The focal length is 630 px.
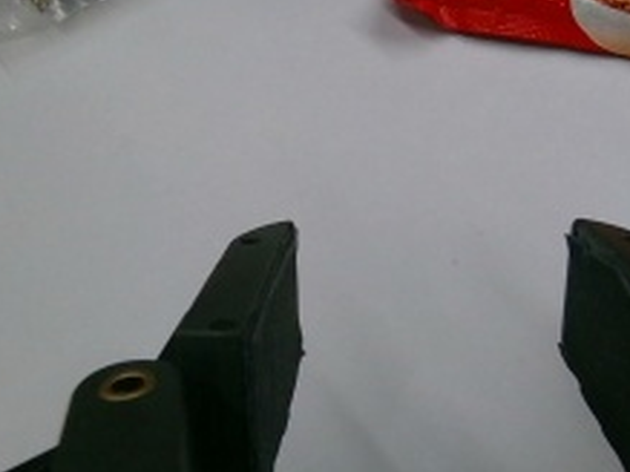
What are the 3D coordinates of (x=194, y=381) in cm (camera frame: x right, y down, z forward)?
(-1.3, 1.6, 7.1)

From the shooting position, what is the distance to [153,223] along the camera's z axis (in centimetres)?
20.0

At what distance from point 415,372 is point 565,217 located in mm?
70

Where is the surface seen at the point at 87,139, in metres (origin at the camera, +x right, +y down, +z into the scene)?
(-0.077, -0.033, 0.223)

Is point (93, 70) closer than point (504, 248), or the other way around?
point (504, 248)

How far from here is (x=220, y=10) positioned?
0.261m

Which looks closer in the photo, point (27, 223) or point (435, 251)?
point (435, 251)

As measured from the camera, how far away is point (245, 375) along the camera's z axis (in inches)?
2.77

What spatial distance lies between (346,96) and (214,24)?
0.069 m

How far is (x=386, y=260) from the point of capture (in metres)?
0.184

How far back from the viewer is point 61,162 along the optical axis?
21.8 cm

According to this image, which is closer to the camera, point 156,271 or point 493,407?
point 493,407

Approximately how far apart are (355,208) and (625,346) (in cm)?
12.2

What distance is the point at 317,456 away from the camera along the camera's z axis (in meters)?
0.153

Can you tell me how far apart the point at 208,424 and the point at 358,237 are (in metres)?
0.122

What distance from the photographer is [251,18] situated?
0.839ft

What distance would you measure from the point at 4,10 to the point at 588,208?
0.235m

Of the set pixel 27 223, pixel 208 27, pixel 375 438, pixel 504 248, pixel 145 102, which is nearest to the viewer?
pixel 375 438

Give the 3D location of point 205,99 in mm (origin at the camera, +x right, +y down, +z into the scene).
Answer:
(-39, -49, 230)

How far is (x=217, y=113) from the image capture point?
0.225 meters

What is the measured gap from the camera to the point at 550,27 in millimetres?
225

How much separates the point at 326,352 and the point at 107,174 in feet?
0.322

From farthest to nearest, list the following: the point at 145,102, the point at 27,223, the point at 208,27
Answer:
the point at 208,27
the point at 145,102
the point at 27,223
